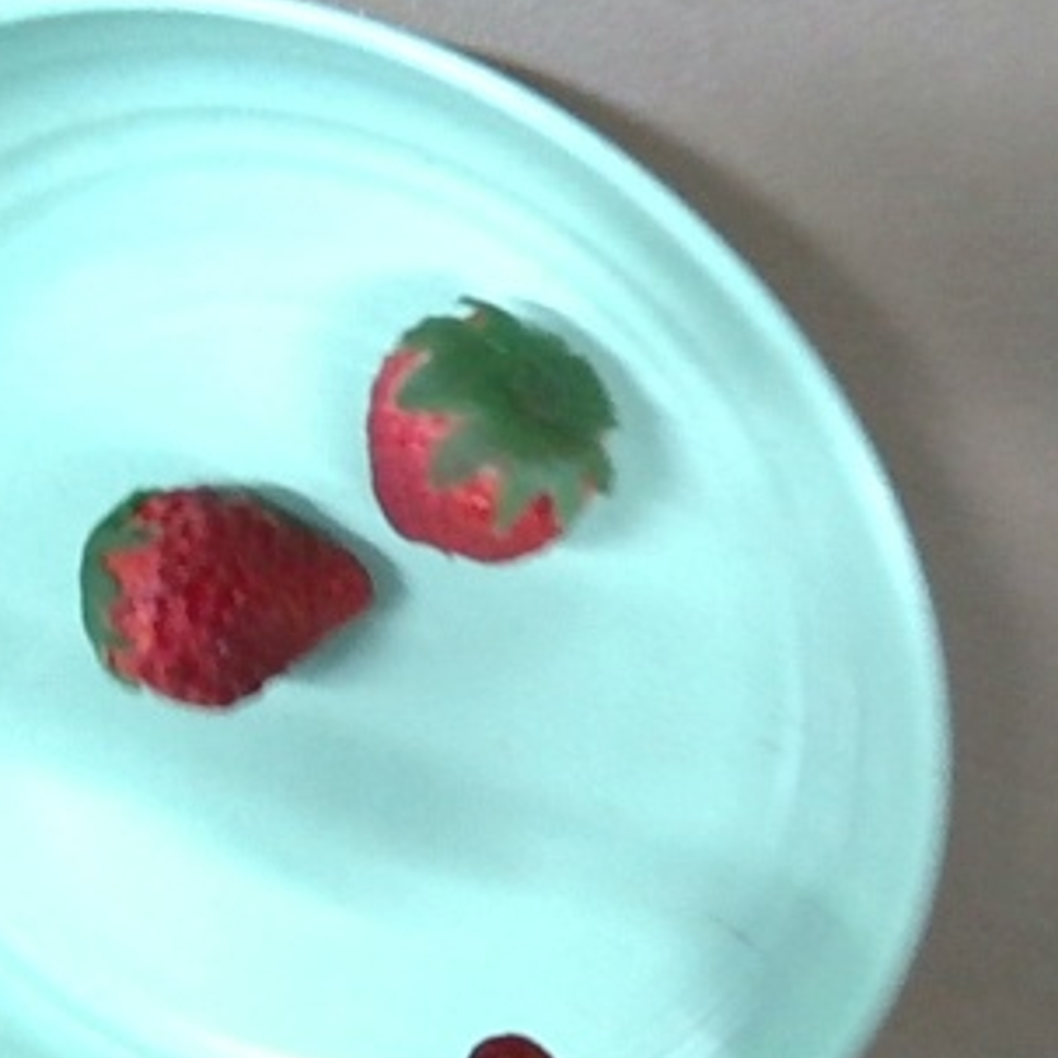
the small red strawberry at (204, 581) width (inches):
1.3
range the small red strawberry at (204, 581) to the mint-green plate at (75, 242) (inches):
2.0
